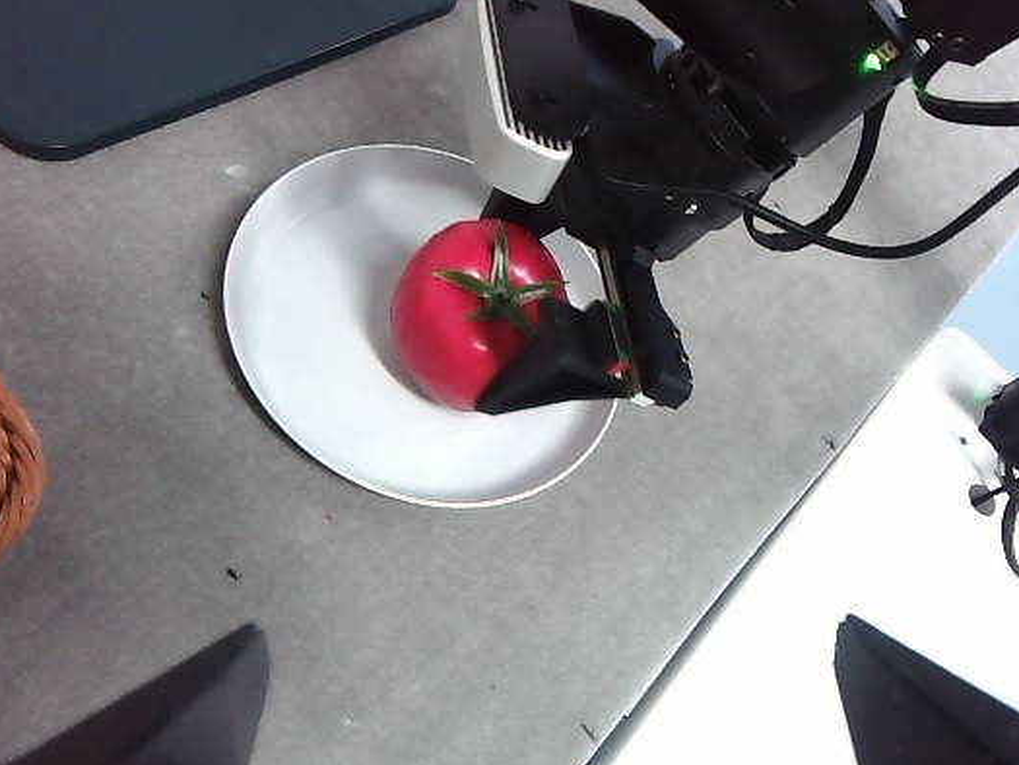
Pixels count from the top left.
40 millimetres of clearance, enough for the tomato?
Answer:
no
